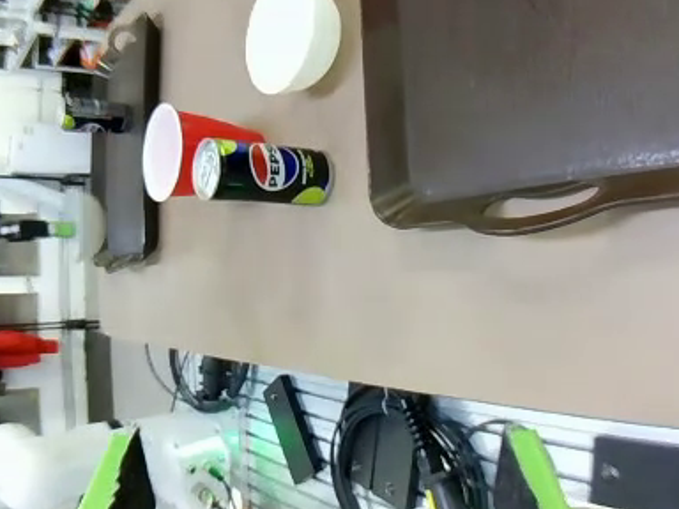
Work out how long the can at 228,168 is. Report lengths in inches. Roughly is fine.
5
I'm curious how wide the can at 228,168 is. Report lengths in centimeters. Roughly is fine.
5
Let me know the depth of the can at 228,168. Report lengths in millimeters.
507
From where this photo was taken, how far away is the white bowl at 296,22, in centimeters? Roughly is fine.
53
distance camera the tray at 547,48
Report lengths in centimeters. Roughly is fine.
37
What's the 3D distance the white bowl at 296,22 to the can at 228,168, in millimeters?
146
